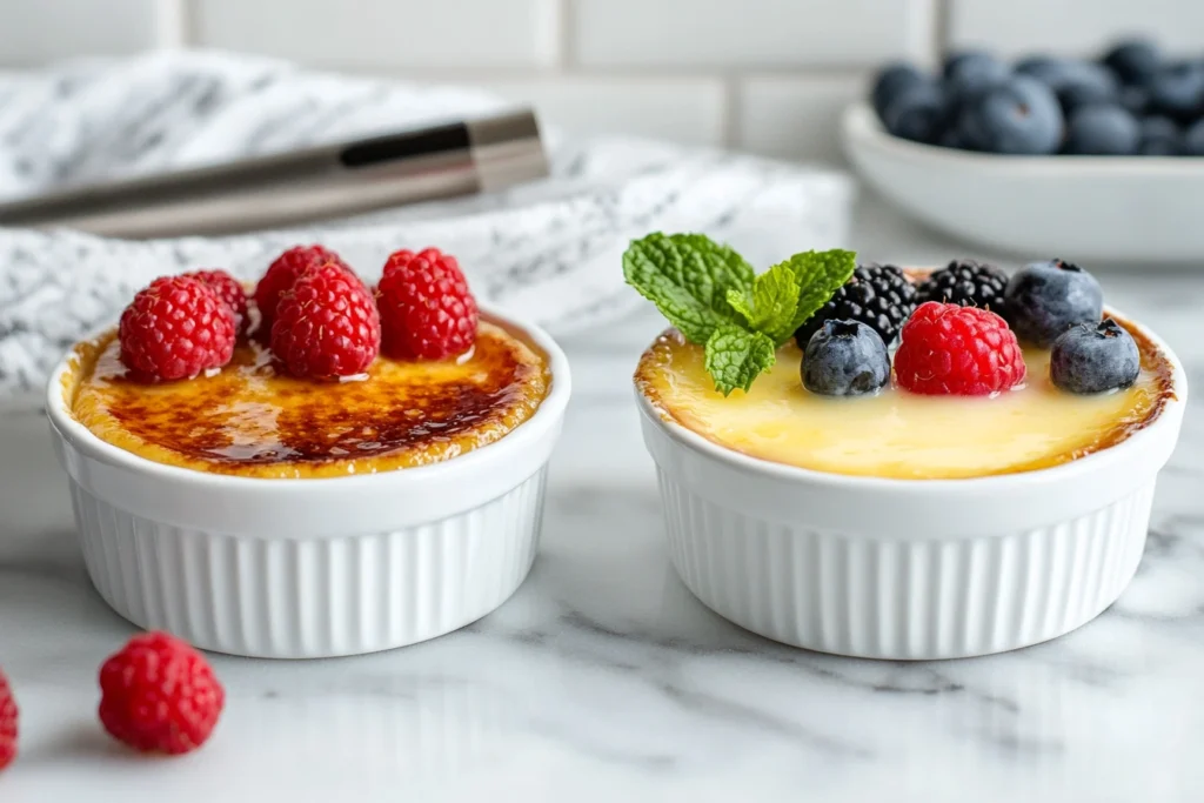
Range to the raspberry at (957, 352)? Close to 36.5 cm.
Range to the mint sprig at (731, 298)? Close to 38.0 cm.
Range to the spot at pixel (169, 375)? Close to 37.8 cm.
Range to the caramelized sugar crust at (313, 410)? Close to 37.2 cm.
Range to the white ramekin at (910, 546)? Close to 34.7 cm.
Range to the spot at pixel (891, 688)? Close to 35.2 cm.
